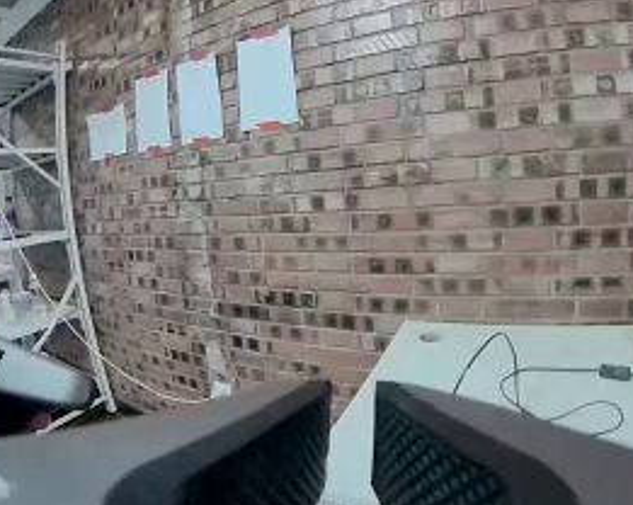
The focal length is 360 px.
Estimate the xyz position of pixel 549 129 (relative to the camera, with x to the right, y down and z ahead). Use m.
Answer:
(0.551, -0.281, 0.731)

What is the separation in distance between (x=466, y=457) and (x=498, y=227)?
882mm

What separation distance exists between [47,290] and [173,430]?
255.7cm

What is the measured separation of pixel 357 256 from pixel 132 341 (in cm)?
126.1

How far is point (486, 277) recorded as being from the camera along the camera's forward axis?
2.897 ft

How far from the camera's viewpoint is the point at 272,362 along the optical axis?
127.9 cm

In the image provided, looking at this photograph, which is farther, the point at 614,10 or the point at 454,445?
the point at 614,10

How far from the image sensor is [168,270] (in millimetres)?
1443

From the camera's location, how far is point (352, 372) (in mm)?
1135

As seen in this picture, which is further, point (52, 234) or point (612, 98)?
point (52, 234)

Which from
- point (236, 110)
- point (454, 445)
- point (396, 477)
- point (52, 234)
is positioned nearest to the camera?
point (454, 445)

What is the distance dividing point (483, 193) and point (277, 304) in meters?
0.730

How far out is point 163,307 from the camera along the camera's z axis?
59.29 inches

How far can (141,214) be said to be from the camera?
57.46 inches

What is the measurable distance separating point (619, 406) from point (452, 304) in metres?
0.491

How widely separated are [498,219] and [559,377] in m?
0.397

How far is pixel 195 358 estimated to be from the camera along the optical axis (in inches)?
58.19

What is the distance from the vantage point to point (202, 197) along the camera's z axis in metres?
1.276

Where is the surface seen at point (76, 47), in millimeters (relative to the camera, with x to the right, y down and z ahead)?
(-1242, -987, 1514)

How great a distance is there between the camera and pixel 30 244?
5.008 feet

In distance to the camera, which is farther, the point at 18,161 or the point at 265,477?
the point at 18,161

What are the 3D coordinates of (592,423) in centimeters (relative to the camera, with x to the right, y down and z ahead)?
(43.3, 29.1, 47.8)

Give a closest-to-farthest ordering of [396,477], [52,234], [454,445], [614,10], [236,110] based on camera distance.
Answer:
[454,445], [396,477], [614,10], [236,110], [52,234]
